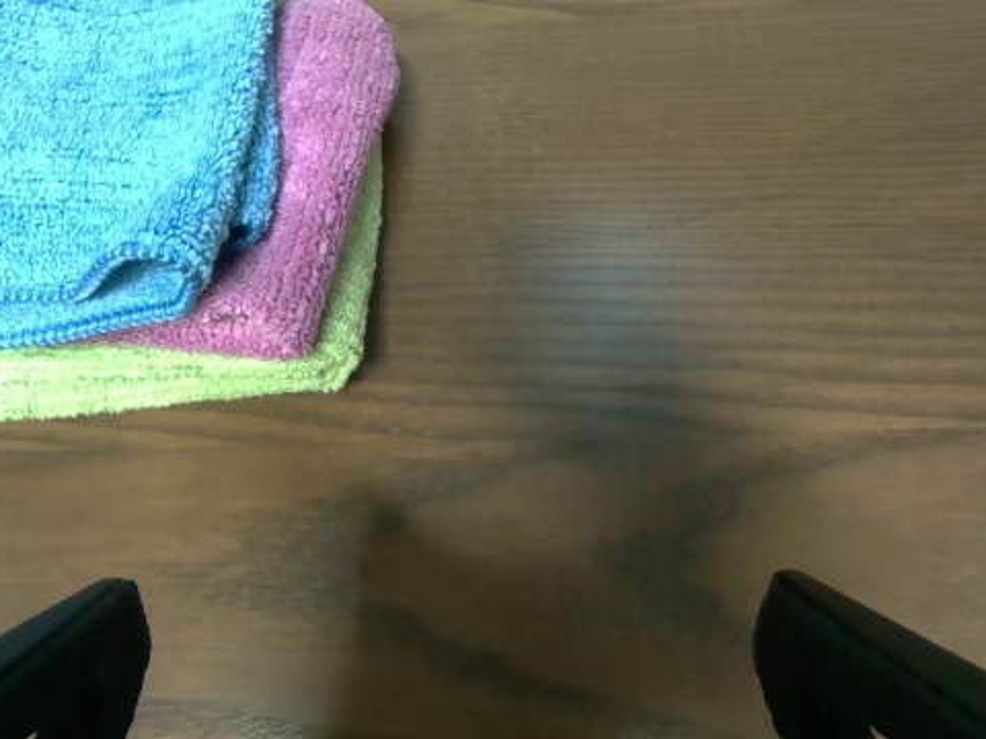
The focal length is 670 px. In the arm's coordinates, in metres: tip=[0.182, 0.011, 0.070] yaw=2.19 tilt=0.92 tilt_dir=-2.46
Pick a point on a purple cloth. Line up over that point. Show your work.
Purple cloth: at (253, 319)
Spot straight below the gripper: (458, 649)
Gap right in the image ≈ -0.051 m
Gap up in the image ≈ 0.075 m
Image right, in the arm's axes = (cos(yaw), sin(yaw)) = (cos(2.19), sin(2.19)) = (-0.580, 0.814)
Image up, in the arm's axes = (-sin(yaw), cos(yaw)) = (-0.814, -0.580)
Move = gap right * image right + gap up * image up = -0.051 * (-0.580, 0.814) + 0.075 * (-0.814, -0.580) = (-0.031, -0.085) m
Target = tip + move = (0.182, 0.011) + (-0.031, -0.085) = (0.151, -0.074) m
Distance to move = sqrt((-0.031)^2 + (-0.085)^2) = 0.090 m
Lined up already (within 0.02 m)? 0.090 >= 0.02, so no
